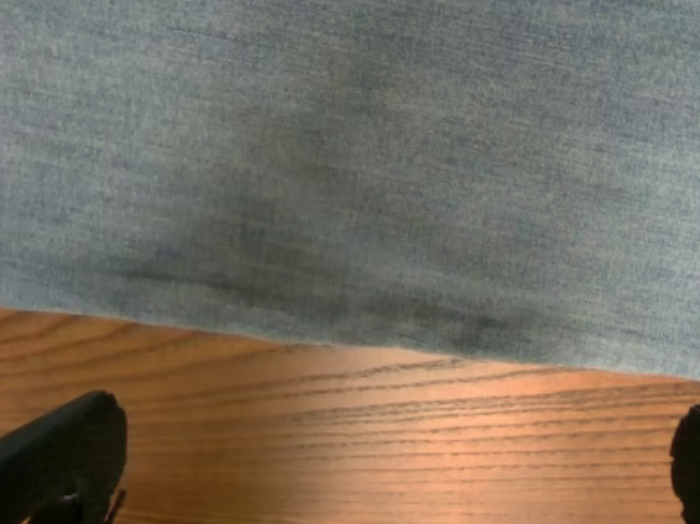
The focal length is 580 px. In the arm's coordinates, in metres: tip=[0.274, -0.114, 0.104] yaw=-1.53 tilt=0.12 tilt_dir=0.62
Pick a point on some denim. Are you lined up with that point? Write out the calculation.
Denim: pixel (557, 131)
Spot straight below the gripper: (423, 204)
Gap right in the picture ≈ 0.043 m
Gap up in the picture ≈ 0.027 m
Picture right, in the arm's axes = (cos(yaw), sin(yaw)) = (cos(-1.53), sin(-1.53)) = (0.041, -0.999)
Picture up, in the arm's axes = (-sin(yaw), cos(yaw)) = (0.999, 0.041)
Move = gap right × picture right + gap up × picture up = 0.043 × (0.041, -0.999) + 0.027 × (0.999, 0.041) = (0.029, -0.042) m
Goal = tip + move = (0.274, -0.114) + (0.029, -0.042) = (0.303, -0.156) m
Length of the move = √(0.029² + (-0.042)²) = 0.051 m
Lined up (within 0.02 m)? 0.051 ≥ 0.02, so no
